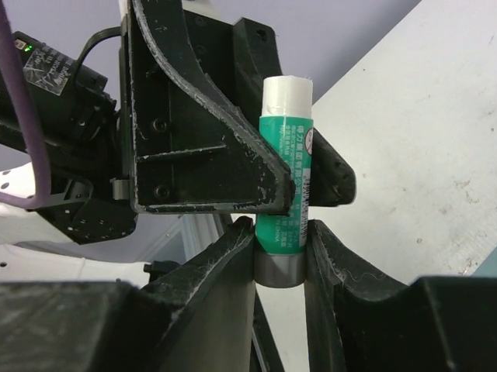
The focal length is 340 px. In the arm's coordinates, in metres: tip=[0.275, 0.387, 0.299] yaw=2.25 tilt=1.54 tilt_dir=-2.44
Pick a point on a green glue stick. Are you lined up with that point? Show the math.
Green glue stick: at (297, 159)
Where the gripper would land if lowered straight down: (279, 226)
Gap right in the picture ≈ 0.031 m
Gap up in the picture ≈ -0.001 m
Picture right, in the arm's axes = (cos(yaw), sin(yaw)) = (cos(2.25), sin(2.25)) = (-0.628, 0.778)
Picture up, in the arm's axes = (-sin(yaw), cos(yaw)) = (-0.778, -0.628)
Move = gap right × picture right + gap up × picture up = 0.031 × (-0.628, 0.778) + (-0.001) × (-0.778, -0.628) = (-0.019, 0.025) m
Goal = tip + move = (0.275, 0.387) + (-0.019, 0.025) = (0.256, 0.412) m
Distance to move = √((-0.019)² + 0.025²) = 0.031 m
Lined up (within 0.02 m)? 0.031 ≥ 0.02, so no
